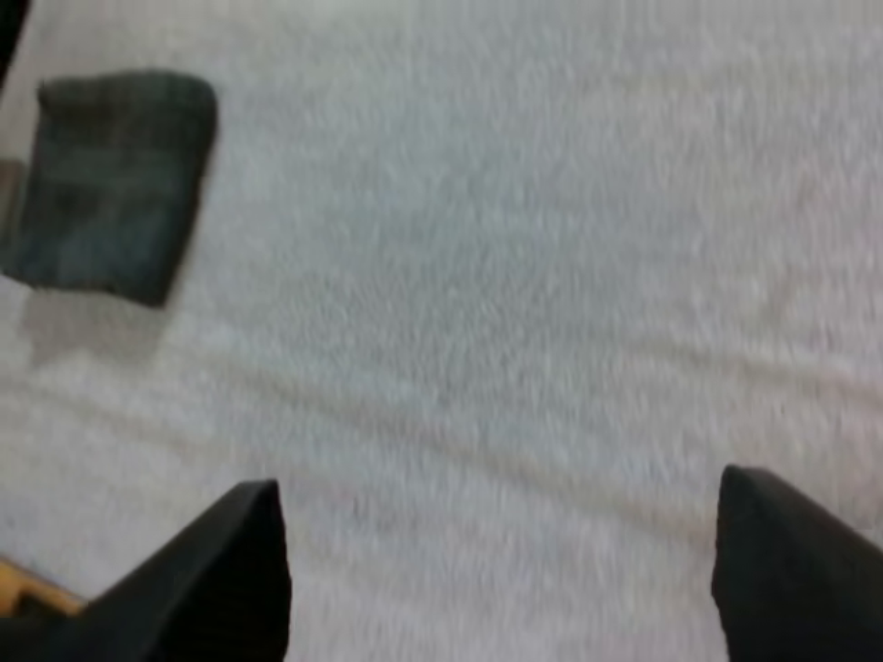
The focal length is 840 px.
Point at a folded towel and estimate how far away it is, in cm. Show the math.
Location: (117, 178)
Endpoints: (82, 290), (135, 72)
Size in pixels = sqrt((135 - 82)^2 + (290 - 72)^2) = 224 px
True size: about 15.3 cm
Distance = focal length * true size / size in pixels = 840 * 15.3 / 224 = 57.4 cm
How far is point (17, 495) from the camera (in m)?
0.557
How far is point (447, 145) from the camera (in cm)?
47.2
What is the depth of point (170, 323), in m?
0.522
